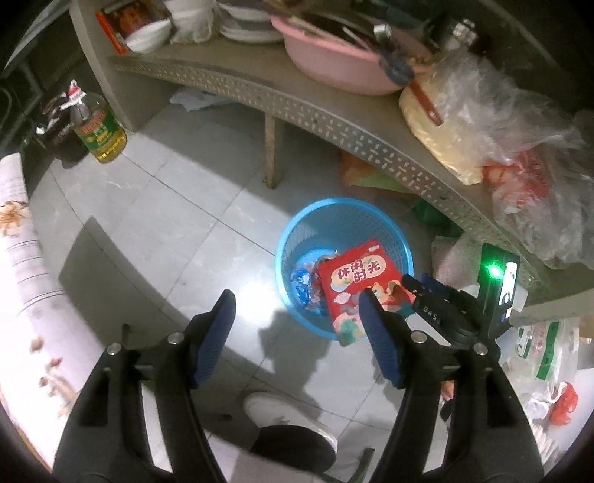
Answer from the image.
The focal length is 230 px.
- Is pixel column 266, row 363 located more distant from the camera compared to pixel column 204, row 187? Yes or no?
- No.
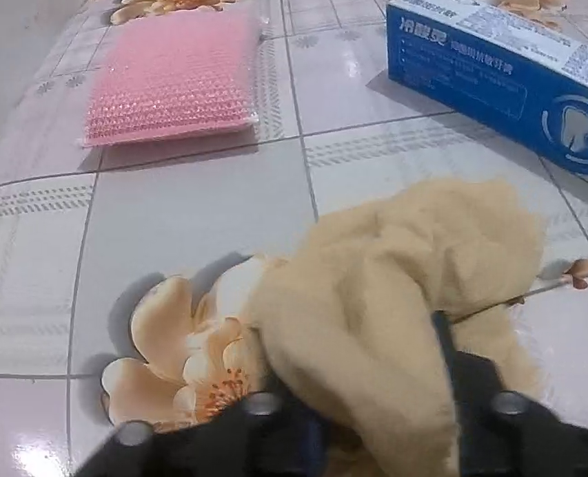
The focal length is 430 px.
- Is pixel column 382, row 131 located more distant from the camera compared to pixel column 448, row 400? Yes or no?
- Yes.
